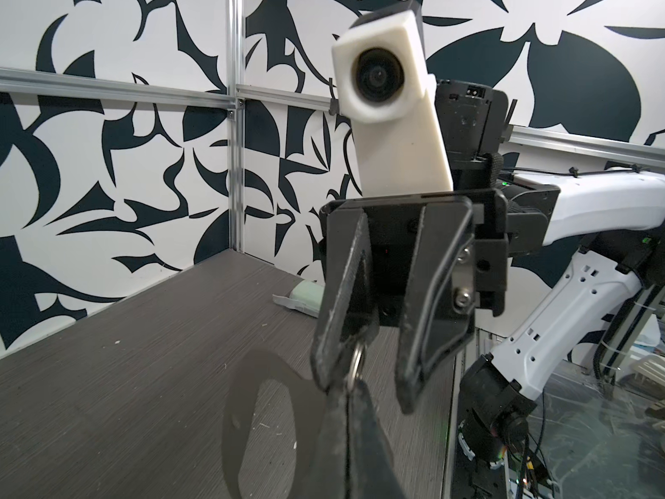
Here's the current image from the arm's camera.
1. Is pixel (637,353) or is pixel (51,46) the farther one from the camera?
pixel (637,353)
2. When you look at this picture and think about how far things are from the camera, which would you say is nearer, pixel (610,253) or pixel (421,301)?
pixel (421,301)
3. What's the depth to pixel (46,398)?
~18.2 in
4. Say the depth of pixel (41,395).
~18.3 in
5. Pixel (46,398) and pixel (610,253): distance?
~32.0 in
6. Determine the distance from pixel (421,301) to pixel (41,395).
~24.5 in
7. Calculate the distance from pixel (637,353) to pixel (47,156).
~47.4 in
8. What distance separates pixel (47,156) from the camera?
~20.3 in
